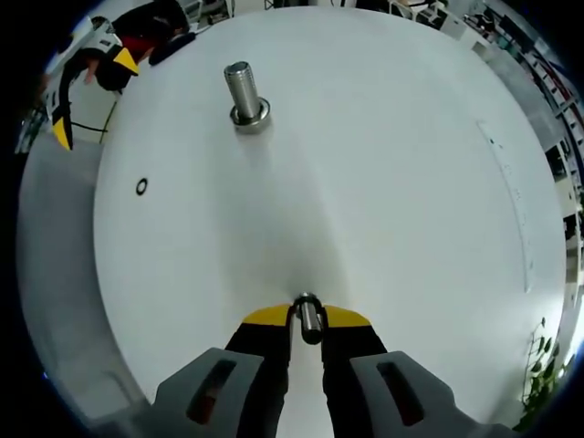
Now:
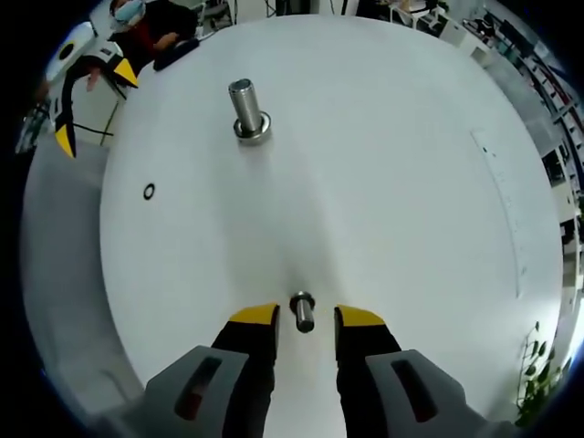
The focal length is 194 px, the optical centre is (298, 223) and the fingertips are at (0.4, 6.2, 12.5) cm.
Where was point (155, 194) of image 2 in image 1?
[148, 189]
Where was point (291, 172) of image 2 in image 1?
[293, 163]
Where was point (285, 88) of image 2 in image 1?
[283, 76]
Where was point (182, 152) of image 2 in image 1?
[177, 144]
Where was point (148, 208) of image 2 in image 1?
[141, 204]
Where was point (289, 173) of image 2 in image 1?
[291, 164]
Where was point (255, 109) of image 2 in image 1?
[253, 95]
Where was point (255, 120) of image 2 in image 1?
[253, 107]
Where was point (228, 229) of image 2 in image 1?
[226, 226]
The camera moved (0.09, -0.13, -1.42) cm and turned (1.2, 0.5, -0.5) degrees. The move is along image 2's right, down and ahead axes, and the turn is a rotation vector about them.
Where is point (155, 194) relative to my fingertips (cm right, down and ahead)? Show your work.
Match in image 1: (148, 189)
Lens distortion: too large to triangulate
Estimated depth ≈ 16.5 cm
Right of the camera ≈ -15.3 cm
Down from the camera ≈ -3.1 cm
Offset = (right, down, depth) − fingertips = (-15.3, -3.1, 16.5) − (0.4, 6.2, 12.5) = (-15.7, -9.3, 4.0) cm
Would the fingertips close on that exact spot? no
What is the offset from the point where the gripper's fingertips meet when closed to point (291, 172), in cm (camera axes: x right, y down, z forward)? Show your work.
Match in image 1: (293, 163)
Lens distortion: small
With the camera's turn undone = (293, 163) rotated by (-1.2, -0.5, 0.5) degrees = (292, 167)
Shift in y = 167 − 172 = -5 px, too small to triangulate
Estimated depth ≈ 16.8 cm
Right of the camera = (x − centre x) × depth / focal length = (291 − 298) × 16.8 / 194 = -0.6 cm
Down from the camera = (y − centre y) × depth / focal length = (172 − 223) × 16.8 / 194 = -4.4 cm
Offset = (right, down, depth) − fingertips = (-0.6, -4.4, 16.8) − (0.4, 6.2, 12.5) = (-1.0, -10.6, 4.3) cm
Would the fingertips close on that exact spot? no
